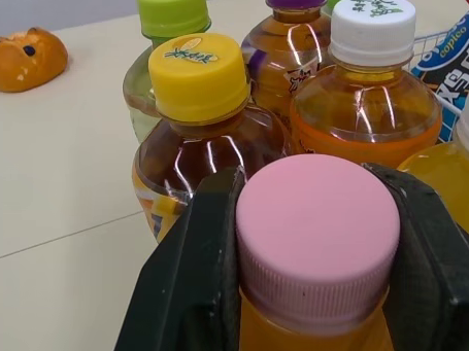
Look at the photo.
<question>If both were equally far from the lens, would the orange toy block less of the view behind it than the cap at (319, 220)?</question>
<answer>no</answer>
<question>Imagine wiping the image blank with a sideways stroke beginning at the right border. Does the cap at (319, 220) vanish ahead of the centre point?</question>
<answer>yes</answer>
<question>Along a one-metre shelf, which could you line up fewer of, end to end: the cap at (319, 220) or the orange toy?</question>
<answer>the orange toy</answer>
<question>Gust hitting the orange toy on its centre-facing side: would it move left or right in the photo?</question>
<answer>left</answer>
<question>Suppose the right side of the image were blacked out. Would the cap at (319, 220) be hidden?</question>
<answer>yes</answer>
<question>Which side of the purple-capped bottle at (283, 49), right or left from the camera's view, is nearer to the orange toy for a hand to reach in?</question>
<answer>left</answer>
